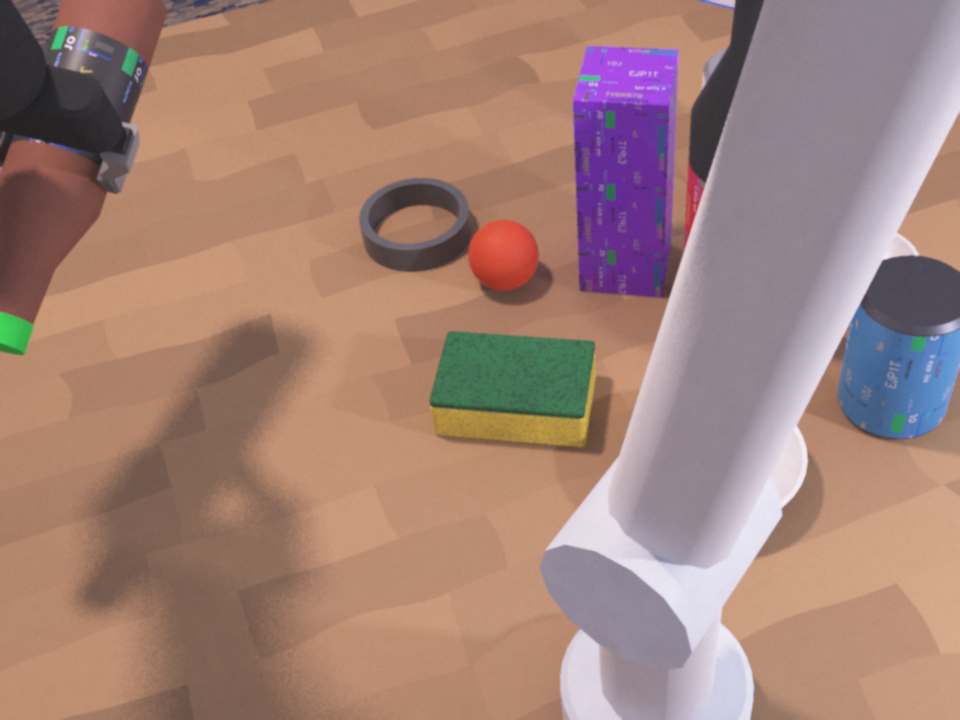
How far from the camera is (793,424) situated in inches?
18.74

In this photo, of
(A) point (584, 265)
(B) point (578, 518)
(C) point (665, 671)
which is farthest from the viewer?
(A) point (584, 265)

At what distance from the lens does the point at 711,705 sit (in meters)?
0.687

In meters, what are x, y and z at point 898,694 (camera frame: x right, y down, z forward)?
(0.245, 0.196, 0.719)

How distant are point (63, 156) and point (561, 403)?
1.173 ft

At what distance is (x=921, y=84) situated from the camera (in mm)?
329

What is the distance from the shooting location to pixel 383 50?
1230 millimetres

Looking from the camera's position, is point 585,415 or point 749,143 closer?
point 749,143

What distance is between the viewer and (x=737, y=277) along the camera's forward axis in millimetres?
406

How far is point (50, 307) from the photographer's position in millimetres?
1011

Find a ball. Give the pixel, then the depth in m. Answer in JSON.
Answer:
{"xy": [503, 255], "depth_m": 0.939}

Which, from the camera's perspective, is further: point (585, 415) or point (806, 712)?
point (585, 415)

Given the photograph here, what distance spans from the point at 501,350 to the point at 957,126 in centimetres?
48.5

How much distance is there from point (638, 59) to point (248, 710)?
50.8 centimetres

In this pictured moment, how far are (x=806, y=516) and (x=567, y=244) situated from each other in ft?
1.038

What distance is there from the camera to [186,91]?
1210mm

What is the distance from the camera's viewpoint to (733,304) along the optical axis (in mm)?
415

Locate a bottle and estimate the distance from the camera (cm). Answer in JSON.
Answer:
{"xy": [63, 177], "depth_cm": 70.5}

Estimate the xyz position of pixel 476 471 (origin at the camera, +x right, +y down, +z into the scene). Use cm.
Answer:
(-0.2, 7.8, 85.8)
